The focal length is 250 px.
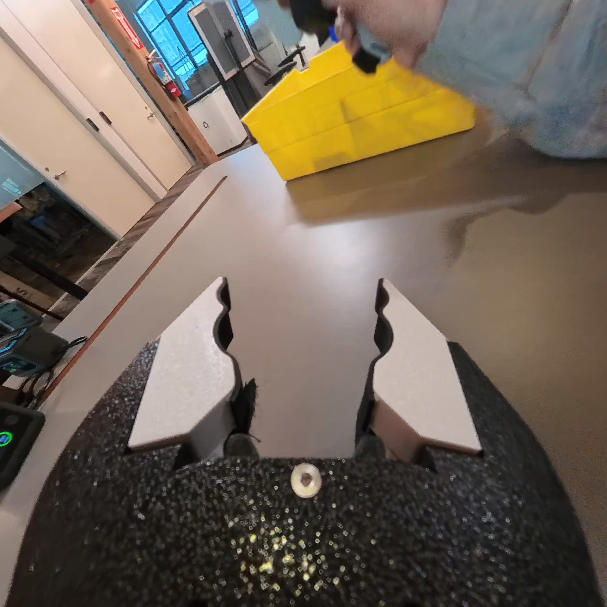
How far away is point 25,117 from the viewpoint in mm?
2845

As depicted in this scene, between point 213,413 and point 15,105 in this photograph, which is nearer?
point 213,413

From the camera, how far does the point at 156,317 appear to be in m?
0.329

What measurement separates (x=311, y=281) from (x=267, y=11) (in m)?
0.208

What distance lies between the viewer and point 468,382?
0.073 meters

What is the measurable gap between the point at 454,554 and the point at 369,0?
286mm

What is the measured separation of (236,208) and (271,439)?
394 mm

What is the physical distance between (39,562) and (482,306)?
0.651ft

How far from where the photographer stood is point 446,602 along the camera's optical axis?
0.120 feet

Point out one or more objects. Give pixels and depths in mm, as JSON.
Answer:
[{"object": "yellow bin", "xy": [361, 125], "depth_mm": 314}]

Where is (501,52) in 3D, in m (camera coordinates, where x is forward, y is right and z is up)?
(0.169, 0.131, 0.167)

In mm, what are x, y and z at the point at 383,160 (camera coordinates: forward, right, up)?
(329, 104, 185)

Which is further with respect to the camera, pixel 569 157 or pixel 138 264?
pixel 138 264

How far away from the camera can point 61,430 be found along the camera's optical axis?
0.865ft

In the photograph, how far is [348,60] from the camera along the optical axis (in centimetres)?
42.0

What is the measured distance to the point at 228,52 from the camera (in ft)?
4.904

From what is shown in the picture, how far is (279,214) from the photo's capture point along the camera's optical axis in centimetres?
36.1

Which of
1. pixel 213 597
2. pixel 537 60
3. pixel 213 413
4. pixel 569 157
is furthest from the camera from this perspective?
pixel 569 157
